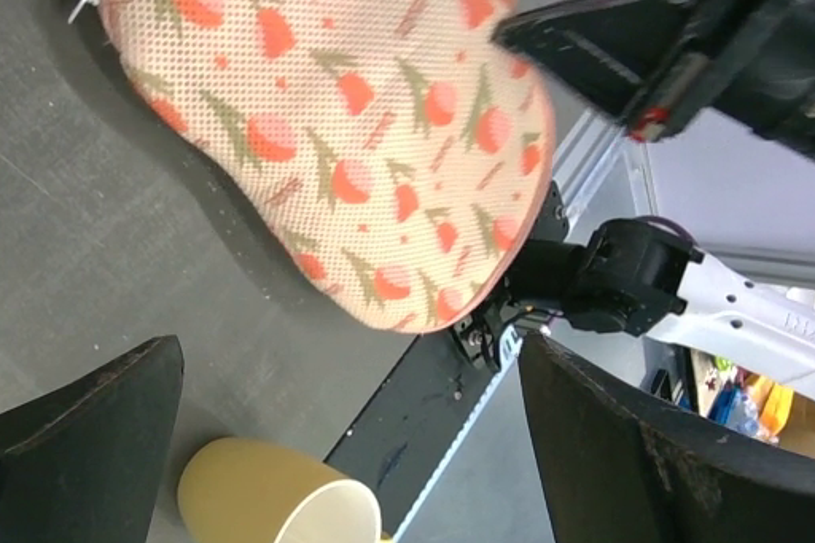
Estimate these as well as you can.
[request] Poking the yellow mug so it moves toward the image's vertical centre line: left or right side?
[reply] left
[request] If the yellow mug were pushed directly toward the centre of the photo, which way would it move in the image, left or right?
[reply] right
